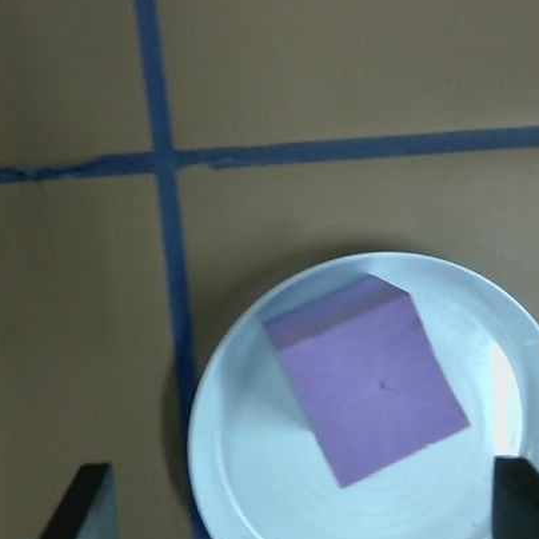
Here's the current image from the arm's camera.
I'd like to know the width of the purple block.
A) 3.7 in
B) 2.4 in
B) 2.4 in
